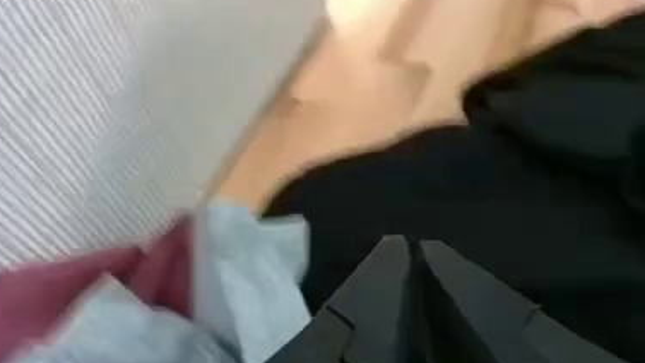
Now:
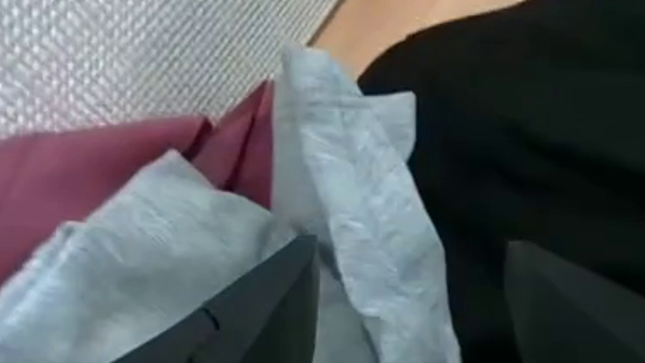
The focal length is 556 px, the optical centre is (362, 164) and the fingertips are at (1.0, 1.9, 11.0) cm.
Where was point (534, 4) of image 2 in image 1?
[398, 143]
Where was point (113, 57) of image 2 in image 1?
[60, 203]
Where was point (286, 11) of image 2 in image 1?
[204, 147]
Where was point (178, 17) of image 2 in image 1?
[116, 166]
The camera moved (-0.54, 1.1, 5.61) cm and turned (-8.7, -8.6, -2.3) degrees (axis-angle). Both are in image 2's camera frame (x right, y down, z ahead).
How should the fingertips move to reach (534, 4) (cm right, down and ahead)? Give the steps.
Match in image 1: (398, 143)
Lens distortion: small
With the camera's turn undone = (398, 143) rotated by (8.7, 8.6, 2.3) degrees = (487, 59)
Shift in y = 59 − 4 = 55 px
Pixels from centre = 59 − 164 = -105 px
Depth = (focal length × move down − pixels from centre × move ahead) ÷ shift = (556 × 1.1 − (-105) × 5.61) ÷ 55 = (611.6 − (-589.05)) ÷ 55 = 1200.65 ÷ 55 = 21.8 cm
Right of the camera = (x − centre x) × depth ÷ focal length = (534 − 362) × 21.8 ÷ 556 = 6.7 cm
Down from the camera = (y − centre y) × depth ÷ focal length = (4 − 164) × 21.8 ÷ 556 = -6.3 cm
Offset = (right, down, depth) − fingertips = (6.7, -6.3, 21.8) − (1.0, 1.9, 11.0) = (5.7, -8.2, 10.8) cm
Between the fingers? no
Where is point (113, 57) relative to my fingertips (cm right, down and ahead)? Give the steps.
Match in image 1: (60, 203)
Lens distortion: small
With the camera's turn undone = (60, 203) rotated by (8.7, 8.6, 2.3) degrees = (161, 109)
Shift in y = 109 − 57 = 52 px
Pixels from centre = 109 − 164 = -55 px
Depth = (focal length × move down − pixels from centre × move ahead) ÷ shift = (556 × 1.1 − (-55) × 5.61) ÷ 52 = (611.6 − (-308.55)) ÷ 52 = 920.15 ÷ 52 = 17.7 cm
Right of the camera = (x − centre x) × depth ÷ focal length = (113 − 362) × 17.7 ÷ 556 = -7.9 cm
Down from the camera = (y − centre y) × depth ÷ focal length = (57 − 164) × 17.7 ÷ 556 = -3.4 cm
Offset = (right, down, depth) − fingertips = (-7.9, -3.4, 17.7) − (1.0, 1.9, 11.0) = (-8.9, -5.3, 6.7) cm
Between the fingers? no
